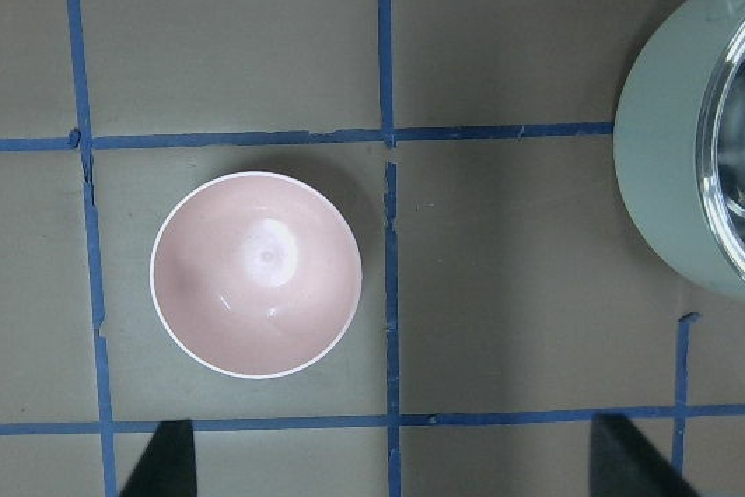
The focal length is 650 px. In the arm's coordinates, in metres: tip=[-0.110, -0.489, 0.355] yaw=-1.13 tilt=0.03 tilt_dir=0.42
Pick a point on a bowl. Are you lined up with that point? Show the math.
Bowl: pixel (256, 276)
Going straight down, the gripper lands at: (357, 244)
Offset right in the picture ≈ -0.079 m
Offset up in the picture ≈ -0.030 m
Picture right, in the arm's axes = (cos(yaw), sin(yaw)) = (cos(-1.13), sin(-1.13)) = (0.427, -0.904)
Picture up, in the arm's axes = (-sin(yaw), cos(yaw)) = (0.904, 0.427)
Move = offset right × picture right + offset up × picture up = -0.079 × (0.427, -0.904) + (-0.030) × (0.904, 0.427) = (-0.061, 0.059) m
Goal = tip + move = (-0.110, -0.489) + (-0.061, 0.059) = (-0.171, -0.430) m
Length of the move = √((-0.061)² + 0.059²) = 0.085 m
Lined up (within 0.02 m)? 0.085 ≥ 0.02, so no
